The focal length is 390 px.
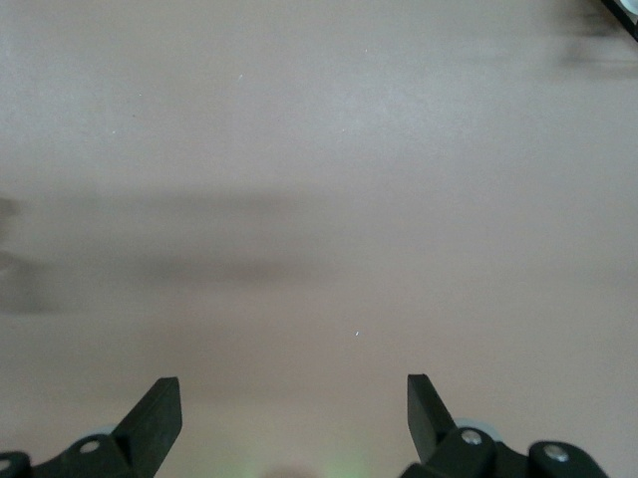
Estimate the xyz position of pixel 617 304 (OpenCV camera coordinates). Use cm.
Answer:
(45.5, 9.8, 58.8)

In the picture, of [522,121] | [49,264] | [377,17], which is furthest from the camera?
[49,264]

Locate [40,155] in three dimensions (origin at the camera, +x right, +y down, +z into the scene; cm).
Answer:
(-38.6, -11.6, 52.4)

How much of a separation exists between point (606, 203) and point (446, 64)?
31.0 centimetres

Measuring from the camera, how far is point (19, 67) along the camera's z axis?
0.499 metres

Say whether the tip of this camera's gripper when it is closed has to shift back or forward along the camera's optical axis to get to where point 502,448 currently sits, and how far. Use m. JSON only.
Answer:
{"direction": "back", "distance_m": 0.059}

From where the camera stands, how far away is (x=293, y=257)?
564 mm

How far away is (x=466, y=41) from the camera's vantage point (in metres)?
0.502

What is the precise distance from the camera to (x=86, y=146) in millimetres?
523

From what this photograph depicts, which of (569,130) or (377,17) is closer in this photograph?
(377,17)

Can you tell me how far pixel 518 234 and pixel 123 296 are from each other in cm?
59.3

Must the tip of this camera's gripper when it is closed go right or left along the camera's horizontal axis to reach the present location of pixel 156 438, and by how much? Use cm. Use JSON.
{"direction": "left", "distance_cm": 4.4}

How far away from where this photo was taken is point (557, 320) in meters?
0.592

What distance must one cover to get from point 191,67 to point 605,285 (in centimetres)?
67.5

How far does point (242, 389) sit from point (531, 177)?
0.540 meters

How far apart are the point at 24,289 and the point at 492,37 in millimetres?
750

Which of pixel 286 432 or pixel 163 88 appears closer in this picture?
pixel 163 88

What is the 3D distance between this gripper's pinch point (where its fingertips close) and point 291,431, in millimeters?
534

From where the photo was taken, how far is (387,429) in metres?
0.633

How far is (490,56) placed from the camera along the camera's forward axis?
50.6 cm

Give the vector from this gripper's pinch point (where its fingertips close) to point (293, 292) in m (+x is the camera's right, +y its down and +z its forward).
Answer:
(-0.031, 0.017, 0.412)

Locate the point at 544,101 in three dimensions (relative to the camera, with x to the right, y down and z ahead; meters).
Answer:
(0.304, -0.190, 0.520)

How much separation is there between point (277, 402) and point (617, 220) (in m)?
0.584

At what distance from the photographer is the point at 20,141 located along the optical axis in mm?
519

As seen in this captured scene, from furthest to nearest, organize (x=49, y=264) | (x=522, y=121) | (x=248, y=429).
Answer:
1. (x=248, y=429)
2. (x=49, y=264)
3. (x=522, y=121)

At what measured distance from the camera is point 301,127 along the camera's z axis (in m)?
0.523
